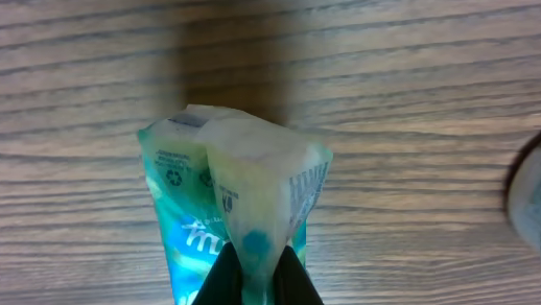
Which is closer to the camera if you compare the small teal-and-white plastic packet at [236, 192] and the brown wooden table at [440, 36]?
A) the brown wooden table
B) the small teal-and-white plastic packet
B
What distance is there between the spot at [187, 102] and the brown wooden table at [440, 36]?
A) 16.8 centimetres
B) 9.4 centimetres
B
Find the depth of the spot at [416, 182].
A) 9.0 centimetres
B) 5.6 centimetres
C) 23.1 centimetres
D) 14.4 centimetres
D
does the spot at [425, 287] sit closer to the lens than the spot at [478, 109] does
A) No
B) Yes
A
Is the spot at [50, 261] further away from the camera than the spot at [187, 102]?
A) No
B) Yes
B
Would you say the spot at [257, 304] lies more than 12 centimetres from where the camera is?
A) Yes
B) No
B
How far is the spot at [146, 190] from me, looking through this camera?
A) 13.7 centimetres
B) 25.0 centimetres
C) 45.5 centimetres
A
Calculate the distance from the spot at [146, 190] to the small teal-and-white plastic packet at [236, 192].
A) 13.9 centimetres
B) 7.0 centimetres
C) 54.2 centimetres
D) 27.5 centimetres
B
